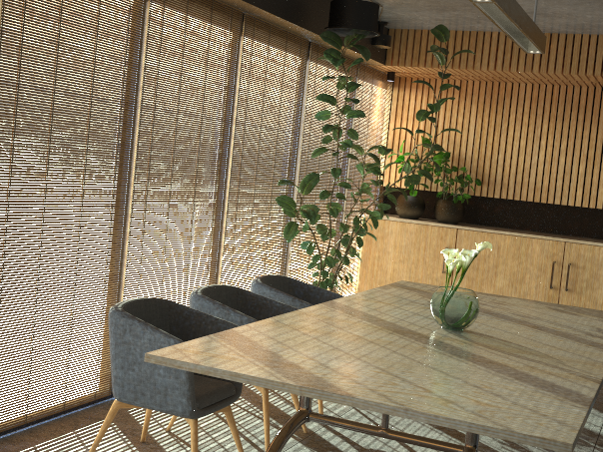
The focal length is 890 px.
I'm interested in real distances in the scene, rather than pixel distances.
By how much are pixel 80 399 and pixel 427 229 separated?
5.71m

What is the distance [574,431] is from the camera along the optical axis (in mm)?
3378

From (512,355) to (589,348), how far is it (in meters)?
0.71

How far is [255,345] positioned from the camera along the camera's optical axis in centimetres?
431

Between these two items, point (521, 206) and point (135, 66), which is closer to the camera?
point (135, 66)

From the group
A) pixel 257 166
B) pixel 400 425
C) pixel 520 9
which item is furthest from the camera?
pixel 257 166

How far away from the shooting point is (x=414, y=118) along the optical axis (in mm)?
11386

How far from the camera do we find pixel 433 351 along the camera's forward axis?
4616 millimetres

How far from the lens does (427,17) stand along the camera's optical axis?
935 centimetres

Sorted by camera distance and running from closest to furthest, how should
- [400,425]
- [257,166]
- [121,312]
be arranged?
[121,312], [400,425], [257,166]

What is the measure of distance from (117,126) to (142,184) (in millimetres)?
542

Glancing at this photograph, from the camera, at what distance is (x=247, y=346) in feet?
14.0

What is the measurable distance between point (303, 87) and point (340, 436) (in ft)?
13.0

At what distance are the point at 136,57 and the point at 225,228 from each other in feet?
6.62

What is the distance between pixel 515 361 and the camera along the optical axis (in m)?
4.58

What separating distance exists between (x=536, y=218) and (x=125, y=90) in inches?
256

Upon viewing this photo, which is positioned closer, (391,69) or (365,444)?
(365,444)

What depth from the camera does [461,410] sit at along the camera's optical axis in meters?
3.51

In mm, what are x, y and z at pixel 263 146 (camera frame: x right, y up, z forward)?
(-357, 741, 8178)

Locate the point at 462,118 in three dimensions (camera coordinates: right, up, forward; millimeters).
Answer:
(2022, 1356, 11143)

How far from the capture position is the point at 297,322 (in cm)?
504

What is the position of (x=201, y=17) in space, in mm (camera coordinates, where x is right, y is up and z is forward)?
(-813, 1689, 7105)

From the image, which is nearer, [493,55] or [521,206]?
[493,55]
